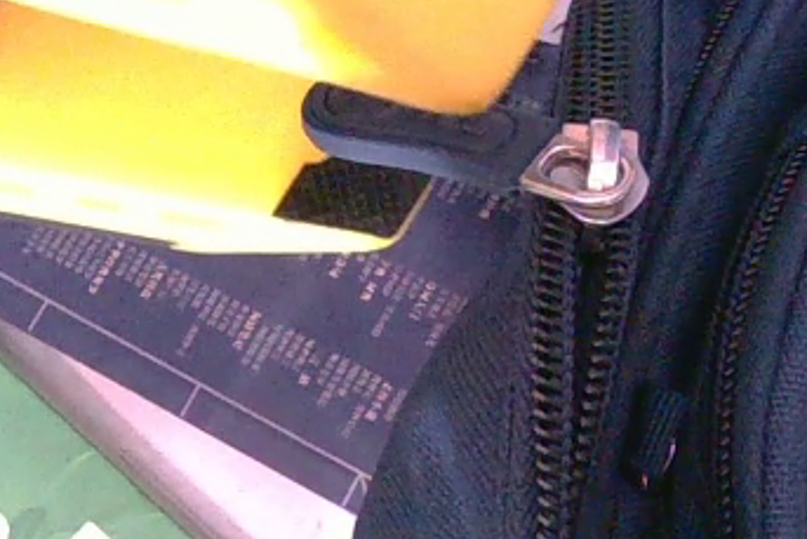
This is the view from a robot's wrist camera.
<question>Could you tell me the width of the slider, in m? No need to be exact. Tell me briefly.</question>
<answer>Somewhere near 0.01 m.</answer>
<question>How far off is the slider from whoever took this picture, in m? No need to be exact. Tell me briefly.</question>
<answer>About 0.09 m from the camera.</answer>
